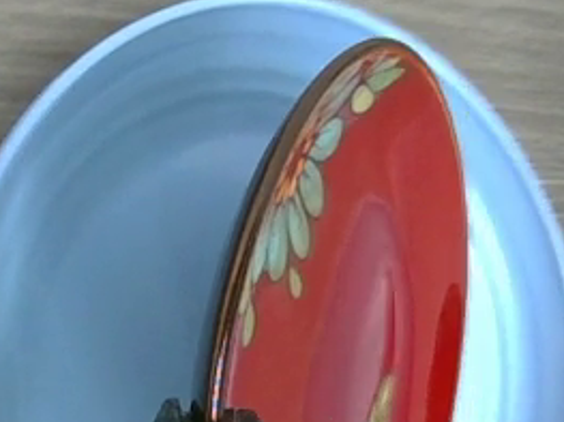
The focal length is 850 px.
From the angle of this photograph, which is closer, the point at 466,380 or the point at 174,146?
the point at 174,146

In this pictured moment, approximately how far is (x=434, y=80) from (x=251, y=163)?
0.196 feet

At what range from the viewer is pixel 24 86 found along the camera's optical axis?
0.716 feet

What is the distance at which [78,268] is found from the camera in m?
0.21

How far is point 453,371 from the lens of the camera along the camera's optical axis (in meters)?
0.23

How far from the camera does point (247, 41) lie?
0.23 meters

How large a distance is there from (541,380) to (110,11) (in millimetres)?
172

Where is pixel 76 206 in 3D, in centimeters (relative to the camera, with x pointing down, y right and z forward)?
(-0.1, -5.2, 21.2)

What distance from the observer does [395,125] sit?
0.20 meters

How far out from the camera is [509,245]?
0.894 ft

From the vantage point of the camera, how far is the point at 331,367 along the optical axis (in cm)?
19.1

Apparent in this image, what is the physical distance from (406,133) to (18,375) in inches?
4.32

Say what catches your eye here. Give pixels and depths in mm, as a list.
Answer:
- dark red floral plate (359, 294): 198 mm
- light blue plate (58, 277): 210 mm

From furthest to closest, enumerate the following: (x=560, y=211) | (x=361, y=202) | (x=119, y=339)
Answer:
(x=560, y=211) → (x=119, y=339) → (x=361, y=202)

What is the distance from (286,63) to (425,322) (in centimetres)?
8.1

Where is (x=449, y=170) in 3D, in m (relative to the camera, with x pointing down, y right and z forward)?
(-0.010, 0.043, 0.222)

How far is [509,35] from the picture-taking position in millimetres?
317
